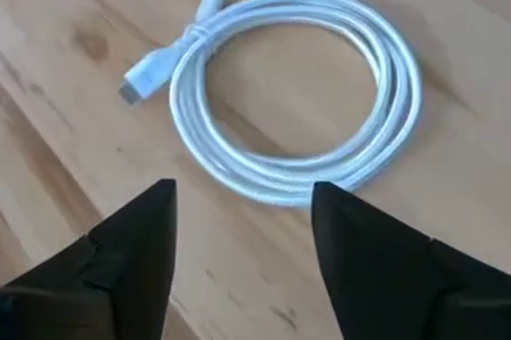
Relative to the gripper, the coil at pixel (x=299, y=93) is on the right.
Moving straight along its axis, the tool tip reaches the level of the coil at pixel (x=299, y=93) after 16.7 cm.
